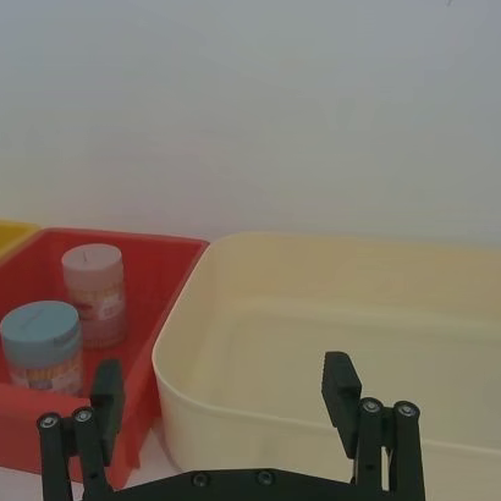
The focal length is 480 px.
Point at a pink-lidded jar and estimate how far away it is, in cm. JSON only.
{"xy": [93, 291], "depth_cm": 38.6}
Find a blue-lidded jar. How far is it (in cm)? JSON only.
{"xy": [43, 346], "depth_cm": 29.7}
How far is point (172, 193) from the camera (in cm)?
53.0
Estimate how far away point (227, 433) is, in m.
0.25
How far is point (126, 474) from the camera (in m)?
0.29
